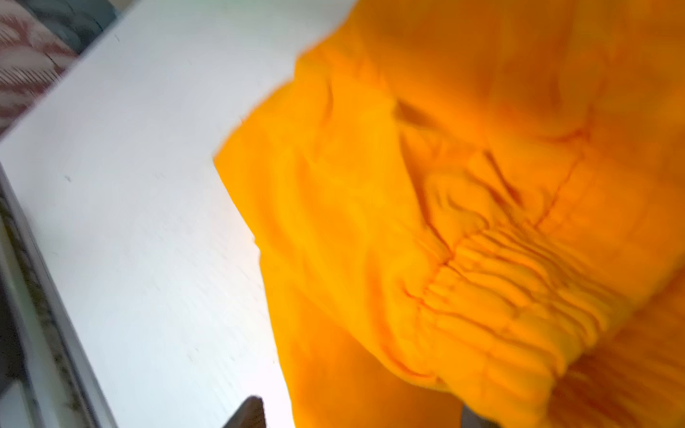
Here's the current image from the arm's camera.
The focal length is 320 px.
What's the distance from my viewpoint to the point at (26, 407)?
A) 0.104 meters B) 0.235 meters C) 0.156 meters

B)

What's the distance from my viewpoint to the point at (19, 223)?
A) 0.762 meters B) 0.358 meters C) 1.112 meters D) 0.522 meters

B)

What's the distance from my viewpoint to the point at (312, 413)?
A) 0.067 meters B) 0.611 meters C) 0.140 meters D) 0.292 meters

C)

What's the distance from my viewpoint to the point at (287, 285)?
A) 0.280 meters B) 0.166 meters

B)

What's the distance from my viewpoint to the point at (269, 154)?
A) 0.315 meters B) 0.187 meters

B)

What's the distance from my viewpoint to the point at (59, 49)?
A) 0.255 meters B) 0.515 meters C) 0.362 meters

B)

